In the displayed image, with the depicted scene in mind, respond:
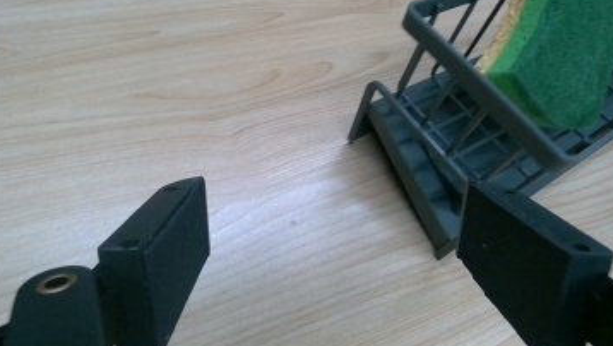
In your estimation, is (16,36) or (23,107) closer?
(23,107)

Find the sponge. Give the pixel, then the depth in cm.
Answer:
(567,43), 17.4 cm

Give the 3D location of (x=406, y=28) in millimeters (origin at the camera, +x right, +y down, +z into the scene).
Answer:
(43, -63, 163)

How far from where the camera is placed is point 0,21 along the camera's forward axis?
0.838ft

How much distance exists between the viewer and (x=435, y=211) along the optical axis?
204 mm

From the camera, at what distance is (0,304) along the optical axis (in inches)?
6.71

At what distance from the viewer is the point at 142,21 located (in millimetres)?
276

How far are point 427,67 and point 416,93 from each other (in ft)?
0.282

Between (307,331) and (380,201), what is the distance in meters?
0.089

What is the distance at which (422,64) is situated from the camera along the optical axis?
11.81 inches

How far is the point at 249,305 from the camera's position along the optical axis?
188 millimetres

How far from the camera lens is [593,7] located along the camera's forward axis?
176 millimetres

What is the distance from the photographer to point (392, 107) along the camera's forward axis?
19.3 cm

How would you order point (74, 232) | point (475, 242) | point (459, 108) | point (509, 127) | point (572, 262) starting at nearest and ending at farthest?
point (572, 262) → point (475, 242) → point (509, 127) → point (74, 232) → point (459, 108)

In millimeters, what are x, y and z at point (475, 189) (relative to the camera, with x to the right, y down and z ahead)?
(41, 4, 91)

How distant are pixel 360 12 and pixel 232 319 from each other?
26.3 cm

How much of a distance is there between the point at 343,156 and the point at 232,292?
0.356 ft

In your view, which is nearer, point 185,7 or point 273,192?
point 273,192
